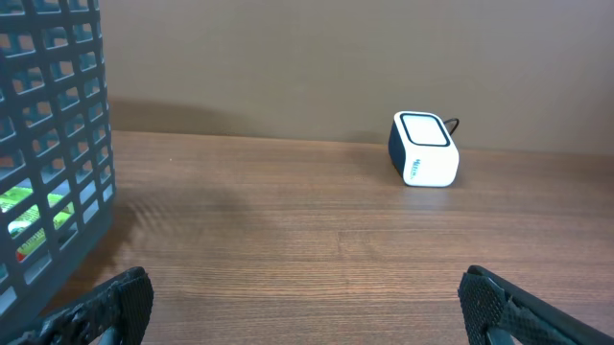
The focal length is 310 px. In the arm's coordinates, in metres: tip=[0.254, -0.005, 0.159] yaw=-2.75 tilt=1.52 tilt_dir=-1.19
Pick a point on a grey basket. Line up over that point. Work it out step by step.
Grey basket: pixel (56, 151)
Going straight down, the gripper lands: below the image
Offset right in the image ~ -0.198 m
Offset up in the image ~ 0.158 m
Image right, in the arm's axes = (cos(yaw), sin(yaw)) = (cos(-2.75), sin(-2.75)) = (-0.924, -0.382)
Image up, in the arm's axes = (-sin(yaw), cos(yaw)) = (0.382, -0.924)
Move = offset right * image right + offset up * image up = -0.198 * (-0.924, -0.382) + 0.158 * (0.382, -0.924) = (0.243, -0.070) m
New position = tip + move = (0.254, -0.005) + (0.243, -0.070) = (0.497, -0.075) m
Distance to move = sqrt(0.243**2 + (-0.070)**2) = 0.253 m
Lined up already (within 0.02 m)? 0.253 >= 0.02, so no
